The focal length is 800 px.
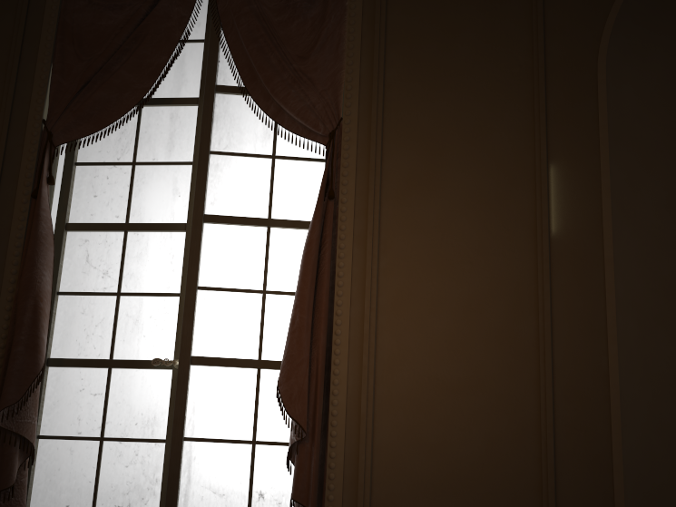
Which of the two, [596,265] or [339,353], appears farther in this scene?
[339,353]

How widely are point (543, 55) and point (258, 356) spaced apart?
1.61 metres

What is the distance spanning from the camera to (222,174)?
11.6 feet

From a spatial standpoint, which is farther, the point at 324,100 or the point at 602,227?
the point at 324,100

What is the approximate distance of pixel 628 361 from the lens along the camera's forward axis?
103 inches

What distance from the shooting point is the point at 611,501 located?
245 cm

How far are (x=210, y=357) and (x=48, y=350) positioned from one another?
0.75 meters

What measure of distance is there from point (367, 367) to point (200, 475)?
2.66 ft

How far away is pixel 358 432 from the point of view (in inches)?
115

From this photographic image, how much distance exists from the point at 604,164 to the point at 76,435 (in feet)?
7.67

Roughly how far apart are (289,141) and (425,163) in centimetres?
72

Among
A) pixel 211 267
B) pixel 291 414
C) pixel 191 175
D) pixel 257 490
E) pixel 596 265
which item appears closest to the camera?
pixel 596 265

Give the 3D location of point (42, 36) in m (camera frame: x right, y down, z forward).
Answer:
(-1.31, -0.95, 3.66)

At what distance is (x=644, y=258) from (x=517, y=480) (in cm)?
90

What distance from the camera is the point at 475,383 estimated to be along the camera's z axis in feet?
9.21

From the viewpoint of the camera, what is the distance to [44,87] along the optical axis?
3.58 m

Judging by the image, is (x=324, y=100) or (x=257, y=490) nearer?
(x=257, y=490)

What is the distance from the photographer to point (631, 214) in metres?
2.84

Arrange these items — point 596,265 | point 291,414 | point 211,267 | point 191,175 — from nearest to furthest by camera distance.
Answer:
point 596,265 < point 291,414 < point 211,267 < point 191,175

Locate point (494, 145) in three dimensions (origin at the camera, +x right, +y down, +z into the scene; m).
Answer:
(0.59, -0.40, 3.07)

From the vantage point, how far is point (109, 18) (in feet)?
12.0

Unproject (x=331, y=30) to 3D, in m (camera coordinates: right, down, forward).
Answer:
(-0.03, -0.95, 3.53)

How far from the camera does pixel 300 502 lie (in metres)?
2.84
